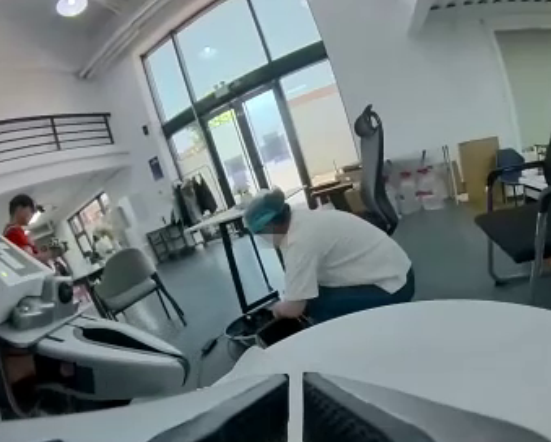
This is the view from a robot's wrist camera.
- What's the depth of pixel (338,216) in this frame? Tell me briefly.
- It's about 1.02 m away.
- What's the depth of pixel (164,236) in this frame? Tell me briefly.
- It's about 5.14 m away.
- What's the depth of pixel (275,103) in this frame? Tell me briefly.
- It's about 4.14 m away.
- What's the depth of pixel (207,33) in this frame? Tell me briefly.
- It's about 4.15 m away.
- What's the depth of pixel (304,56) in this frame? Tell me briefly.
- It's about 3.67 m away.
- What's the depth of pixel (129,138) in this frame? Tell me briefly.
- It's about 5.09 m away.
